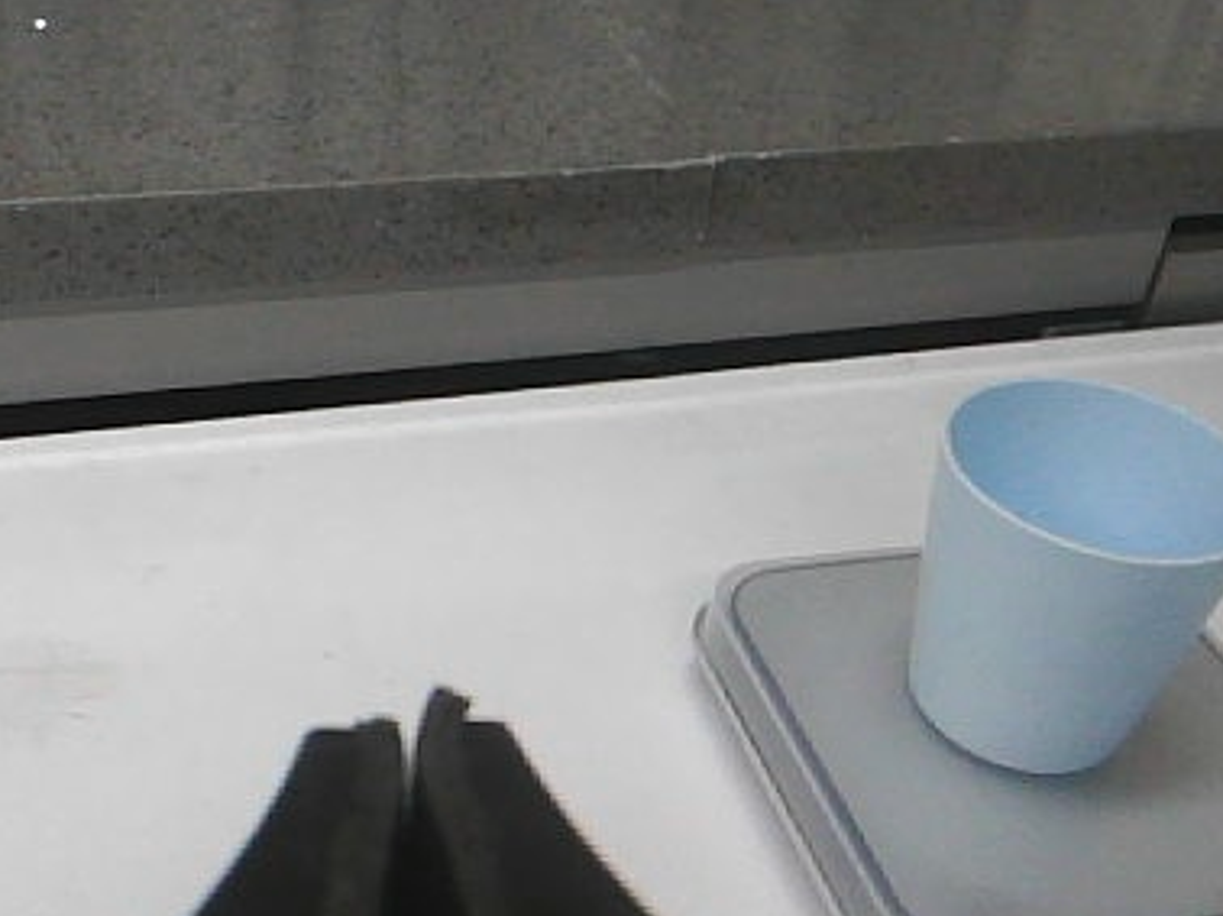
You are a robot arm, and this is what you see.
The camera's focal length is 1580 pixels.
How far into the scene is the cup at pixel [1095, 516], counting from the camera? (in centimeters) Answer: About 41.5 centimeters
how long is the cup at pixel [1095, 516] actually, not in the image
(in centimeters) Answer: About 10.1 centimeters
